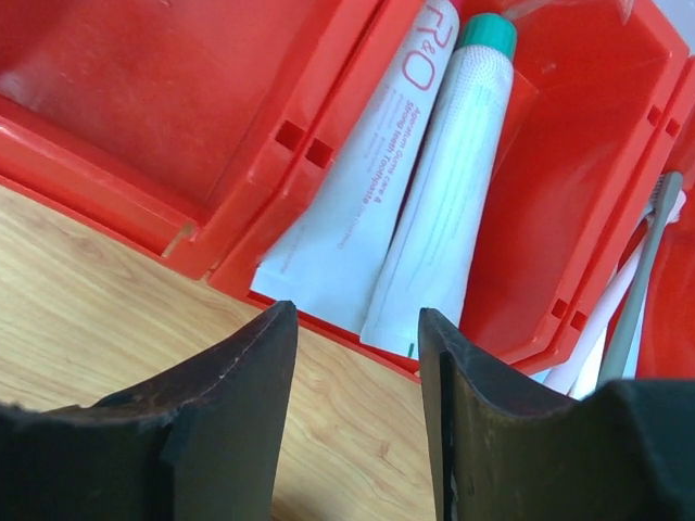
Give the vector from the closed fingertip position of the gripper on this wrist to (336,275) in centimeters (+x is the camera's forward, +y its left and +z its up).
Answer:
(2.8, 0.7, 1.2)

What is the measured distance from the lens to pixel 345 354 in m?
0.236

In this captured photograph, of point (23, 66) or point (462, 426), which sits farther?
point (23, 66)

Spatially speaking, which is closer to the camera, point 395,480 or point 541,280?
point 541,280

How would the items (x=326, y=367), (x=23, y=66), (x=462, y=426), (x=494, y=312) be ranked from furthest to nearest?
(x=326, y=367) > (x=494, y=312) > (x=23, y=66) > (x=462, y=426)

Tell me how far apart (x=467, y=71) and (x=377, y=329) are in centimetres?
12.0

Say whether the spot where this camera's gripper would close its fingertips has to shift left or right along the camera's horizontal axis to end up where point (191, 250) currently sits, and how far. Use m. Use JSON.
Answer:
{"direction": "left", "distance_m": 0.056}

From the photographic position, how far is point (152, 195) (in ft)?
0.530

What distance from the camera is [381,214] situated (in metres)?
0.184

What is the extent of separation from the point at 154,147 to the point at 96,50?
4.0 centimetres

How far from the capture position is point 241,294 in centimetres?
17.7

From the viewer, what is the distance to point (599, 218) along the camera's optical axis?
184 mm

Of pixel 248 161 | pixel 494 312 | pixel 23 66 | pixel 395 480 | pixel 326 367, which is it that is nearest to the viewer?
pixel 248 161

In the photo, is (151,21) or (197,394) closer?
(197,394)

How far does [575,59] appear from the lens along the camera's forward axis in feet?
0.688

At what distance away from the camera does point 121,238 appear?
167 millimetres

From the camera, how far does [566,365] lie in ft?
0.732

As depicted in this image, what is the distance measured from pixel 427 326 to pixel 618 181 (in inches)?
4.78

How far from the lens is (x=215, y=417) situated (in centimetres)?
7.6

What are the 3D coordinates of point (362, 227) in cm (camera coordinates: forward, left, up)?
(18.0, -0.6, 1.3)

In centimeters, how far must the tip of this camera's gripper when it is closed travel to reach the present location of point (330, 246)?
3.5

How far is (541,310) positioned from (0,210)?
0.212 m

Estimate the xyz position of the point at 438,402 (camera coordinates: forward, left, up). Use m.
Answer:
(0.095, -0.019, -0.029)

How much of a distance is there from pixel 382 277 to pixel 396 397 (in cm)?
9.1

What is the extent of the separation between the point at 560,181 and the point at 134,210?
0.586ft

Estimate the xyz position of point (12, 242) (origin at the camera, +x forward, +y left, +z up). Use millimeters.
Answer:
(184, 127, 7)

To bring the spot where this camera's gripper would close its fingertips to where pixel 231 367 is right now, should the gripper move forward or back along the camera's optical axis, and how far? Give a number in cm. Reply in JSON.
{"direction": "back", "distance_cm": 5.7}
